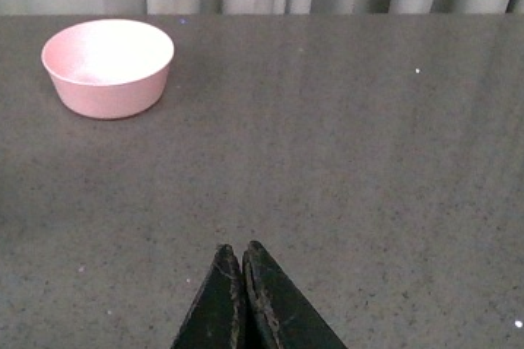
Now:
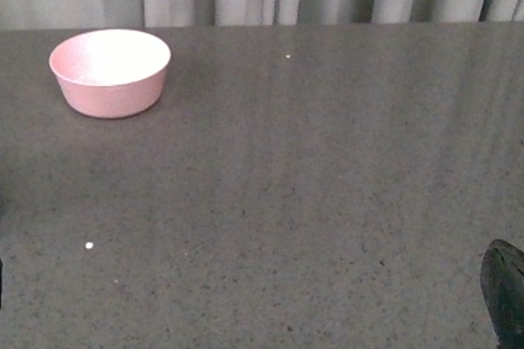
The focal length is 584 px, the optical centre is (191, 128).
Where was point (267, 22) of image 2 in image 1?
[279, 10]
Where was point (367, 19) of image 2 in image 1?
[385, 8]
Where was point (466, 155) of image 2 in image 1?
[495, 168]
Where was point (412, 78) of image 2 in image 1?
[435, 77]
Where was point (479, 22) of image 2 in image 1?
[506, 14]
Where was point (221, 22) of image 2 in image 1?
[229, 9]
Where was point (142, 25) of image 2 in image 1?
[144, 11]
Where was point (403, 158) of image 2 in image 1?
[427, 170]
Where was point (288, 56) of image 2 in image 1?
[300, 49]
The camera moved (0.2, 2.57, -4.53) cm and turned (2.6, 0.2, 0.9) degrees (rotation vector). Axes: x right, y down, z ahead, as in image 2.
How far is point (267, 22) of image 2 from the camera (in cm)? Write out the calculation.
Same point in image 1: (279, 10)
Lens distortion: small
Corrected for the turn = (279, 10) rotated by (-2.6, -0.2, -0.9) degrees = (275, 36)
Disparity in y = 36 - 22 = 14 px
Pixels from centre = 36 - 128 = -92 px
Depth = (focal length * move down - pixels from centre * move ahead) / disparity = (584 * 2.57 - (-92) * (-4.53)) / 14 = (1500.88 - 416.76) / 14 = 1084.12 / 14 = 77.4 cm
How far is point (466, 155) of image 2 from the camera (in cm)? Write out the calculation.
Same point in image 1: (495, 168)
Lens distortion: small
Corrected for the turn = (495, 168) rotated by (-2.6, -0.2, -0.9) degrees = (494, 190)
Disparity in y = 190 - 155 = 35 px
Pixels from centre = 190 - 128 = 62 px
Depth = (focal length * move down - pixels from centre * move ahead) / disparity = (584 * 2.57 - 62 * (-4.53)) / 35 = (1500.88 - (-280.86)) / 35 = 1781.74 / 35 = 50.9 cm
